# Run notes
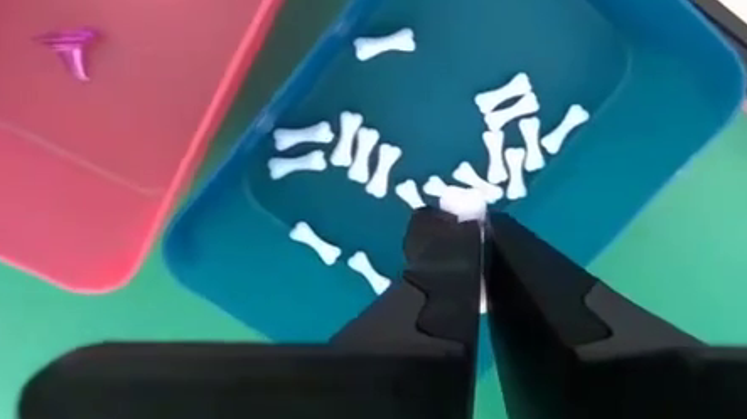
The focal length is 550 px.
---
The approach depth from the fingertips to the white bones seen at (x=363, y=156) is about 12 centimeters.
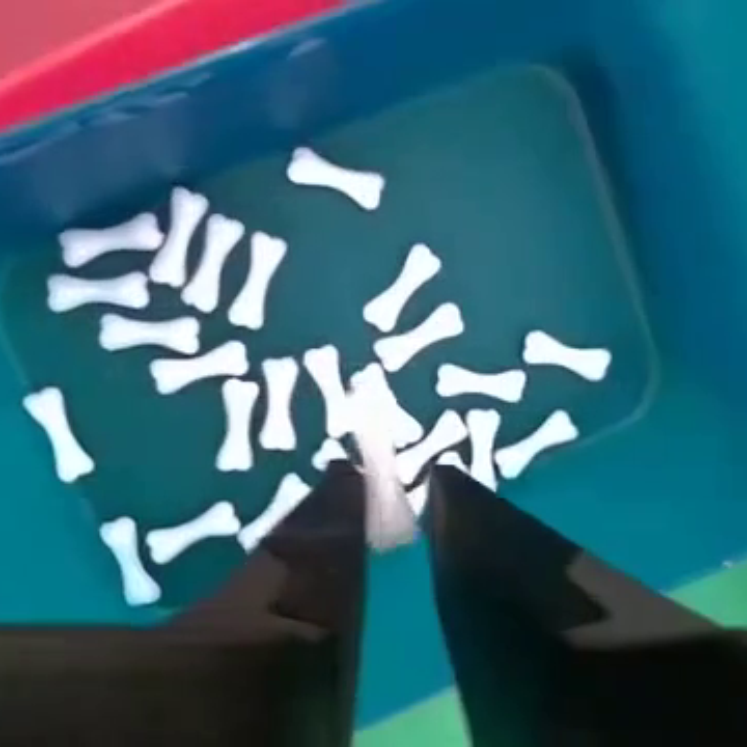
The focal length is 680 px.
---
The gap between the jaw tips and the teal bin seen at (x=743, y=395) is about 10 centimeters.
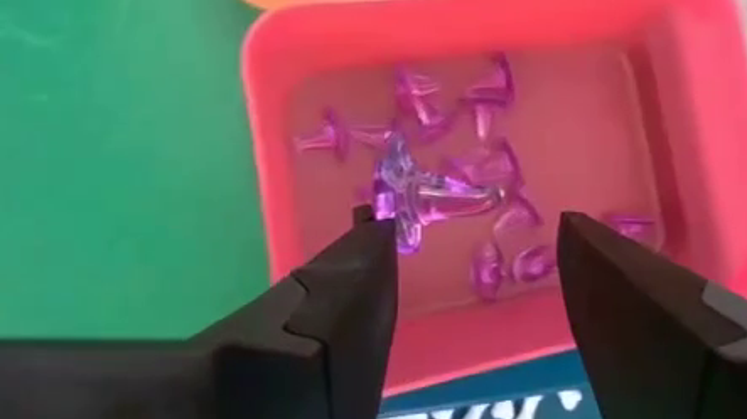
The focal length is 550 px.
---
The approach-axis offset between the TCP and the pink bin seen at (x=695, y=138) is 12 centimeters.
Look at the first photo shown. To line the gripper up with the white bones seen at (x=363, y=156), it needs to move 4 centimeters left.
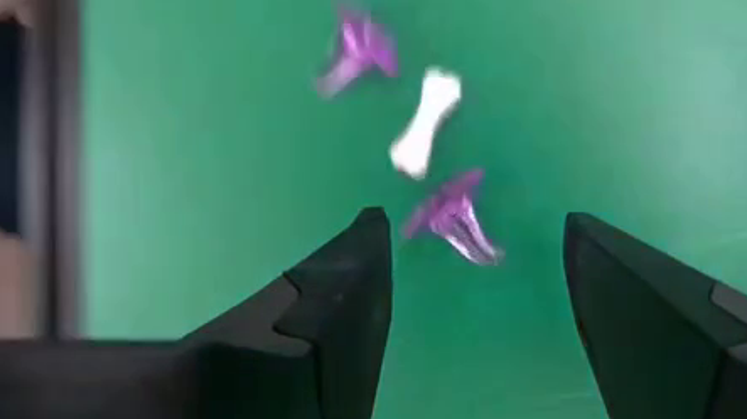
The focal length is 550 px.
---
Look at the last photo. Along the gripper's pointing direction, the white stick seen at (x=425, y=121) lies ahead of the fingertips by 3 centimeters.
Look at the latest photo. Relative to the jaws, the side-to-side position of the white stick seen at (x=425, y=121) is 1 centimeter left.
